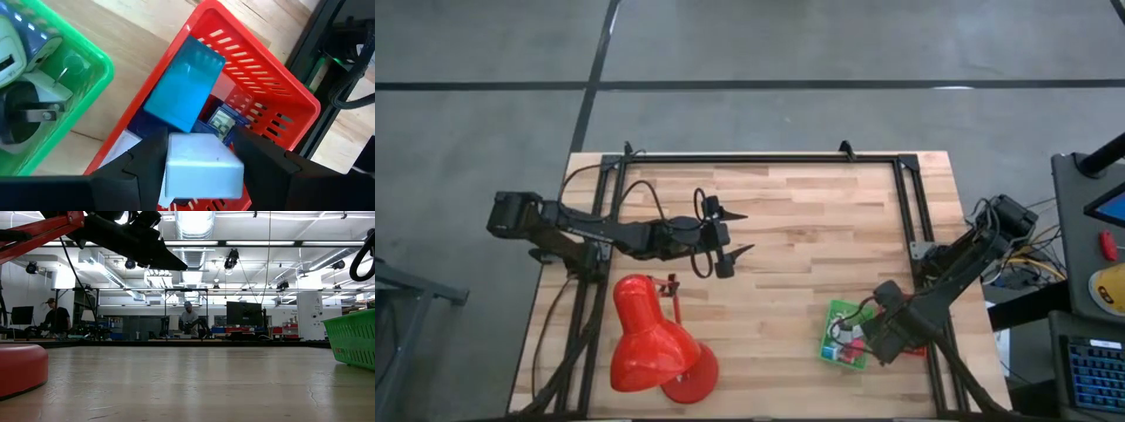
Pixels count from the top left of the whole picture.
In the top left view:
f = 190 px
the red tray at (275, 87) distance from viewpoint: 145 mm
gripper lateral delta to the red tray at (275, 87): right: 56 mm
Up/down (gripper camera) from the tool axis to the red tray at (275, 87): up
